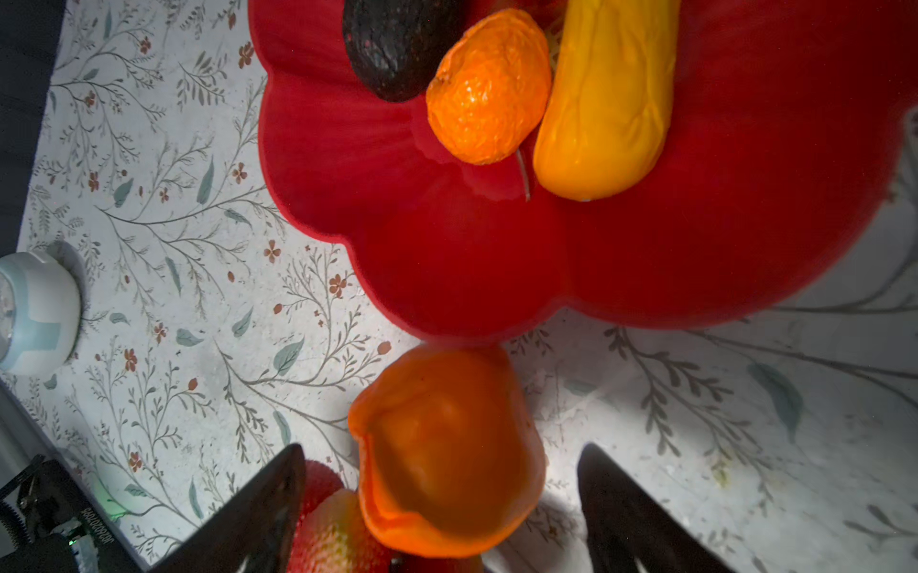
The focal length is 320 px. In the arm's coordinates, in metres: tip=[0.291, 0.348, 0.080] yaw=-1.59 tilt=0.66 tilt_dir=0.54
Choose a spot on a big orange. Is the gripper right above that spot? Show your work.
Big orange: at (436, 486)
Spot straight below the gripper: (442, 460)
Error right in the image ≈ -0.002 m
Error up in the image ≈ -0.007 m
Image right, in the arm's axes = (cos(yaw), sin(yaw)) = (cos(-1.59), sin(-1.59)) = (-0.019, -1.000)
Image up, in the arm's axes = (-sin(yaw), cos(yaw)) = (1.000, -0.019)
Move = error right × image right + error up × image up = -0.002 × (-0.019, -1.000) + (-0.007) × (1.000, -0.019) = (-0.007, 0.002) m
New position = tip + move = (0.291, 0.348) + (-0.007, 0.002) = (0.284, 0.350) m
Length of the move = √((-0.007)² + 0.002²) = 0.007 m
Lined up (within 0.02 m)? 0.007 < 0.02, so yes
